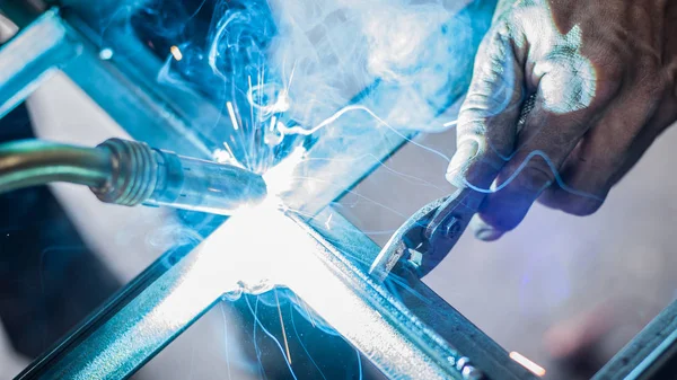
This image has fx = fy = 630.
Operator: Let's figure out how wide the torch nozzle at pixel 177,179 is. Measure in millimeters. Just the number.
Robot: 26
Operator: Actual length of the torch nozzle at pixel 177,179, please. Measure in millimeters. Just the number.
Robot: 78
